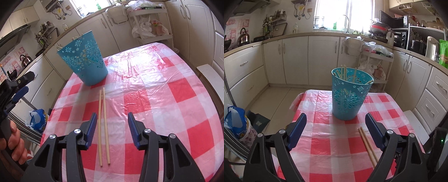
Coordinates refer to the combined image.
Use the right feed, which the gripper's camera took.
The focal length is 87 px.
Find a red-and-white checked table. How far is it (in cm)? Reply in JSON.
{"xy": [330, 147], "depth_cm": 20.8}
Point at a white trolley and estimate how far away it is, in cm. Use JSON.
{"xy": [378, 60], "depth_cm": 76.3}
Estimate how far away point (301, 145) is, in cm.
19.6
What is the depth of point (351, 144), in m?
0.22
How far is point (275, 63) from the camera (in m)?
0.96
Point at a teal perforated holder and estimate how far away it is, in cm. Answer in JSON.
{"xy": [348, 96], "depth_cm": 23.4}
